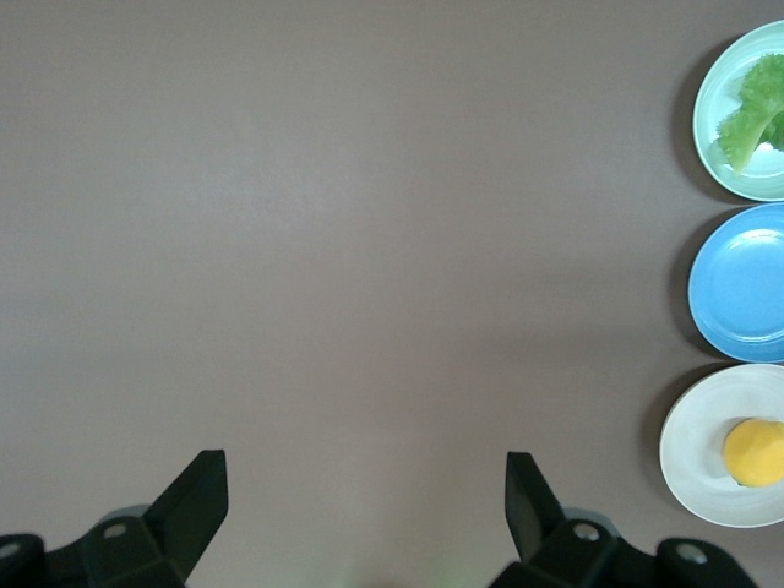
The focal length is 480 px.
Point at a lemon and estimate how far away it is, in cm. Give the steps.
Position in the image: (755, 450)
Edges: (753, 418), (753, 486)
Apparent span = 486 - 418 = 68 px
Actual span ~ 8.4 cm
Distance from the camera = focal length * actual span / apparent span = 480 * 8.4 / 68 = 59.3 cm
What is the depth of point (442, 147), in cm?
58.8
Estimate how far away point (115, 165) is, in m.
0.612
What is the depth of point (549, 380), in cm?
62.9
